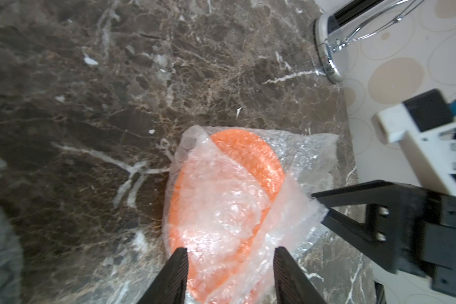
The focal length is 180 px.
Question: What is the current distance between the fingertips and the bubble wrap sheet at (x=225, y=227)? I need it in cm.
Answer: The gap is 4.9 cm.

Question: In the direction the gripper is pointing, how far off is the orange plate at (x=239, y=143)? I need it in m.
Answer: Something like 0.095 m.

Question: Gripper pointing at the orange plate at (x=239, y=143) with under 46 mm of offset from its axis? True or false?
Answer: True.

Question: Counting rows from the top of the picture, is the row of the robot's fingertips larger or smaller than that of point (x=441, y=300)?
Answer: The row number is smaller for the robot's fingertips.

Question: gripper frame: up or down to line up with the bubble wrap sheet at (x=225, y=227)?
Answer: It's down in the gripper's frame.

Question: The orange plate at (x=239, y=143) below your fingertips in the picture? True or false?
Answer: False.

